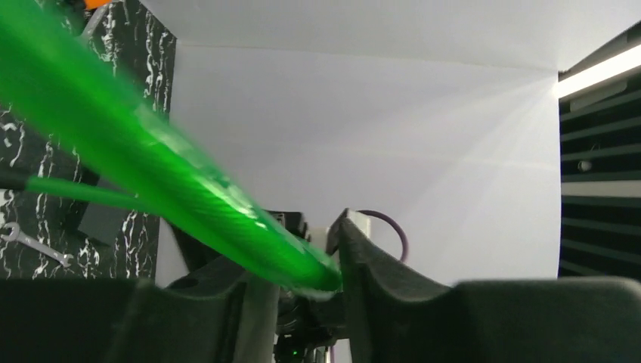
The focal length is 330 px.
**Question:** Find the depth of the spot at (215, 37).
**Answer:** 815mm.

**Question:** what is distance of the spot at (625, 164) to the camera
**Answer:** 2031mm.

**Question:** I need the actual distance from the spot at (317, 27) to the spot at (379, 71), not the on-screen one.
**Answer:** 201mm.

**Question:** Guess how far the spot at (317, 27) is from the lens.
**Answer:** 739mm.

**Question:** What is the distance between the camera and the spot at (592, 203)?
**Answer:** 2186mm.

**Question:** What is the true 3D distance from the spot at (592, 203) to the spot at (625, 164)?
**Answer:** 305mm.

**Question:** For this image, determine the depth of the spot at (253, 29).
**Answer:** 764mm.

